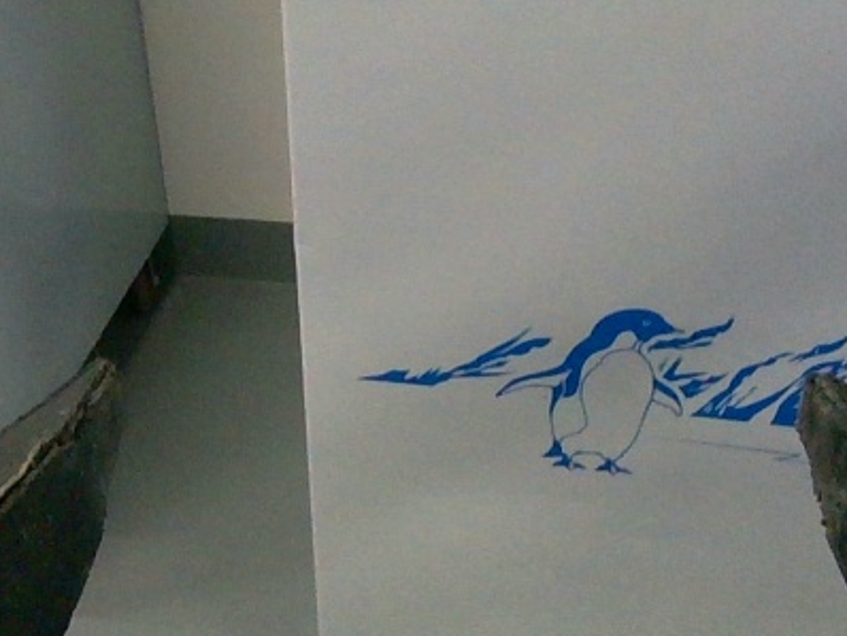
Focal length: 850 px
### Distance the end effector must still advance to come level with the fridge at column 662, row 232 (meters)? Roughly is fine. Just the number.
0.30

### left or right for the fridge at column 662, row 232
right

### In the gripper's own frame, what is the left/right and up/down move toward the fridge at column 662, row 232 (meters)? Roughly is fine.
0.13 to the right, 0.15 down

